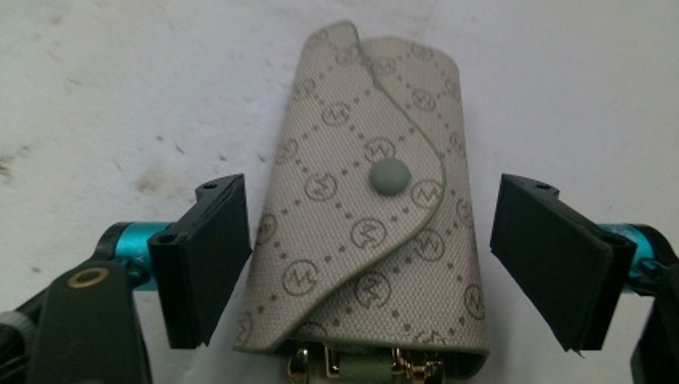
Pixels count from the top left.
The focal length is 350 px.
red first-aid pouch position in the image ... not visible
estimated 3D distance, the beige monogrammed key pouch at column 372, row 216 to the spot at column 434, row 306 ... 2.6 cm
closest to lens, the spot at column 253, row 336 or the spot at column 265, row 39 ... the spot at column 253, row 336
